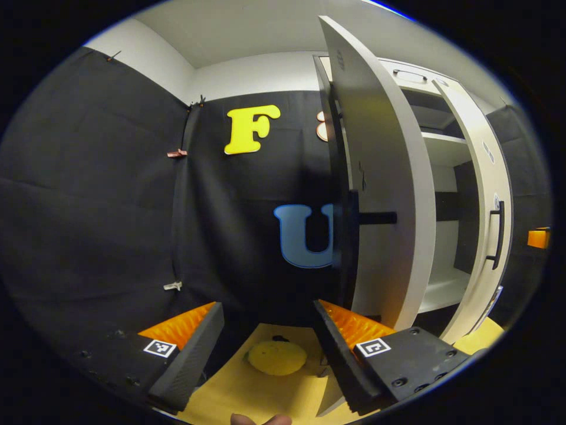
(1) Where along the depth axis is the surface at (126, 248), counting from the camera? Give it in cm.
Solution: around 49.0 cm
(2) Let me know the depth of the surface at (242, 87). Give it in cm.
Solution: around 92.4 cm
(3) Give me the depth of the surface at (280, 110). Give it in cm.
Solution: around 88.3 cm
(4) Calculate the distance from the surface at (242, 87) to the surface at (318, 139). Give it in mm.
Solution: around 642 mm
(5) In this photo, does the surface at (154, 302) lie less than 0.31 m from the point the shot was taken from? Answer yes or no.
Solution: no
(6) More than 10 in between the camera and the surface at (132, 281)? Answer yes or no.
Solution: yes
